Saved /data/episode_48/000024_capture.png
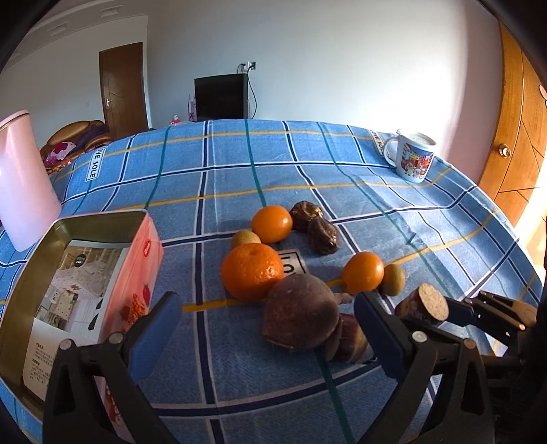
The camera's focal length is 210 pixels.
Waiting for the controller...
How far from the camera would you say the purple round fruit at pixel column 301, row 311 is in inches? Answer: 4
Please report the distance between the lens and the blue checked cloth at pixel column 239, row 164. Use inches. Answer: 13
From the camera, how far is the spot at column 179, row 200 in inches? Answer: 10
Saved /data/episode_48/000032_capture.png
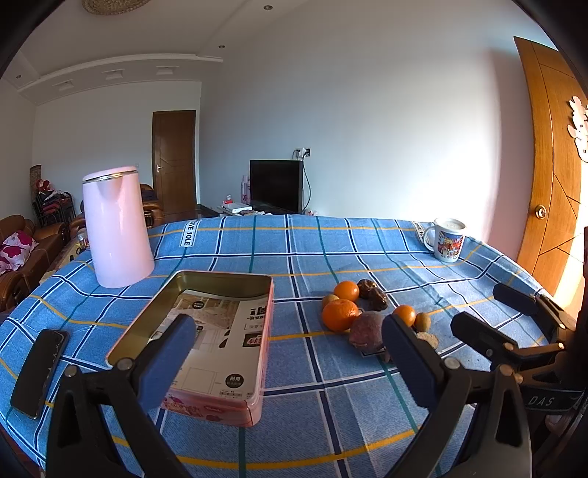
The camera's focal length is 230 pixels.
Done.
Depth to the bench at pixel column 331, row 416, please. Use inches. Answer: 6
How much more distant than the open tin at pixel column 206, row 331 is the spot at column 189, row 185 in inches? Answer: 151
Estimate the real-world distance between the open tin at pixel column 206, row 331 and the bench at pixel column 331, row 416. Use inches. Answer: 7
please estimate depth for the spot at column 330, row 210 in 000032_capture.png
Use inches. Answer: 68
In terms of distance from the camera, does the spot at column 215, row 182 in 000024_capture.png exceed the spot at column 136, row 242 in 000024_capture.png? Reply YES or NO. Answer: YES
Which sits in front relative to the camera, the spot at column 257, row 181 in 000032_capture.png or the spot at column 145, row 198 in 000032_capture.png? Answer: spot at column 257, row 181 in 000032_capture.png
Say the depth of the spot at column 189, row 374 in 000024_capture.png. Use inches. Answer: 4
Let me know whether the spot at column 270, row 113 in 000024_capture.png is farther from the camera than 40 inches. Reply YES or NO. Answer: YES
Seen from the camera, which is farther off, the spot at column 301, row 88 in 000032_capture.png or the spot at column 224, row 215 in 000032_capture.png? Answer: spot at column 224, row 215 in 000032_capture.png
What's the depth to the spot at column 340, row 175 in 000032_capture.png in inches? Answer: 62
